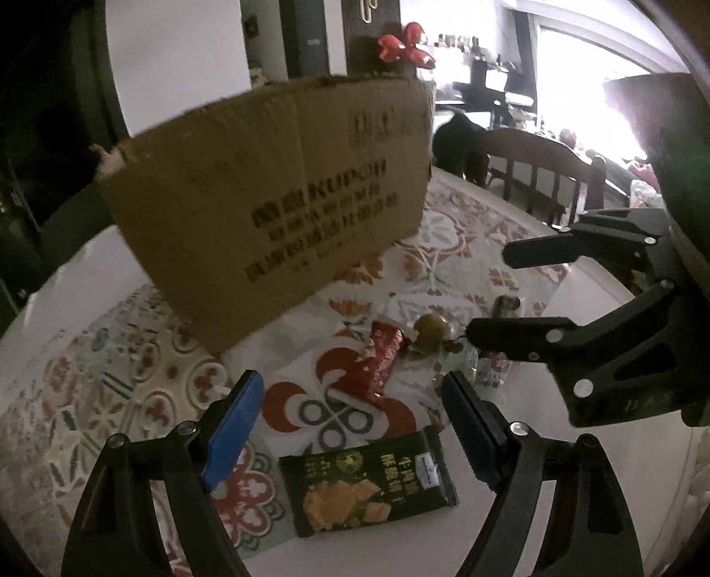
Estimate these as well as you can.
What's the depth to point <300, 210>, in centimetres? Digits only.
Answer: 15.7
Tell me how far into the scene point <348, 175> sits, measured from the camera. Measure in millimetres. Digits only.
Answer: 163
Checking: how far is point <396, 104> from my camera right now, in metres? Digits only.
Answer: 0.145
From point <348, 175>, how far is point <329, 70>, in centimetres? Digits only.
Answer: 272.2
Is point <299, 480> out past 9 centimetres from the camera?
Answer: Yes
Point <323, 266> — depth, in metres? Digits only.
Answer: 0.207
